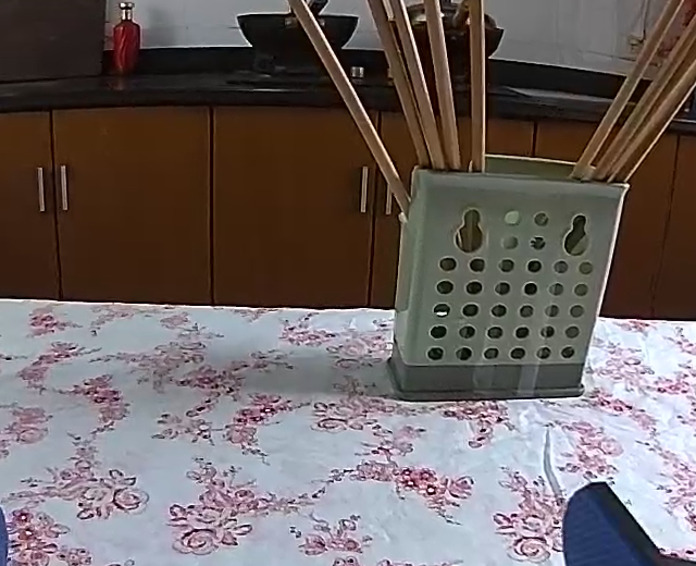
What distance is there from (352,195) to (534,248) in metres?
1.18

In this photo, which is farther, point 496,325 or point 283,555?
point 496,325

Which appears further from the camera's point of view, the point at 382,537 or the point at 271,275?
the point at 271,275

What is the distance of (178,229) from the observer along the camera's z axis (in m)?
1.53

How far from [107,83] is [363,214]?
0.76 metres

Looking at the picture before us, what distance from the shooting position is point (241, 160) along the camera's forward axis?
4.906 ft

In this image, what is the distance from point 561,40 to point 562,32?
0.098 ft

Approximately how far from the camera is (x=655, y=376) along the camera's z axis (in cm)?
46.2

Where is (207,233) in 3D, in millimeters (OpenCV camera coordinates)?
(-327, -117, 1542)

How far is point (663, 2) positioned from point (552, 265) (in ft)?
6.96

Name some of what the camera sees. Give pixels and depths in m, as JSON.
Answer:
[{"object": "pale green perforated utensil holder", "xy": [497, 282], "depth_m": 0.391}, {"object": "dark counter", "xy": [70, 96], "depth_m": 1.419}]

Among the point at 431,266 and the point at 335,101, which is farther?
the point at 335,101

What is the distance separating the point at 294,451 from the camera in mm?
345

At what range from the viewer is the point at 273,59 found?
169.6 cm

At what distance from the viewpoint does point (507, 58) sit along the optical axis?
2.03 m

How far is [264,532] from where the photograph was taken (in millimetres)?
281

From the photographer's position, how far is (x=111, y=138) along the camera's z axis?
1445 millimetres

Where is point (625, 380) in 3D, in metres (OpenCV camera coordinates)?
(0.202, 0.068, 0.453)
